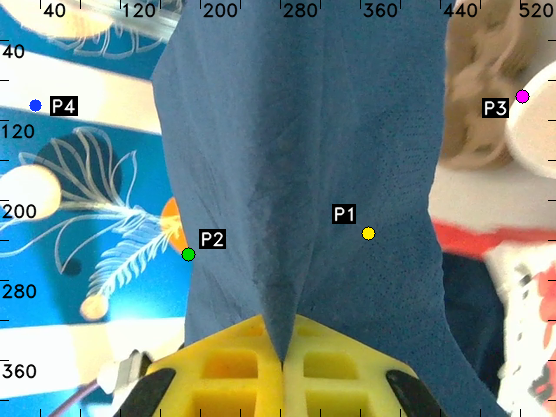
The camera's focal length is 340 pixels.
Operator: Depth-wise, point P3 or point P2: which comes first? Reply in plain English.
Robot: It looks like point P3 is nearer.
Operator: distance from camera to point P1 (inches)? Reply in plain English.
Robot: Roughly 4.4 inches from the viewpoint.
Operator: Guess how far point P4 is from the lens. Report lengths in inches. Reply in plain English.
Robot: Roughly 25.0 inches from the viewpoint.
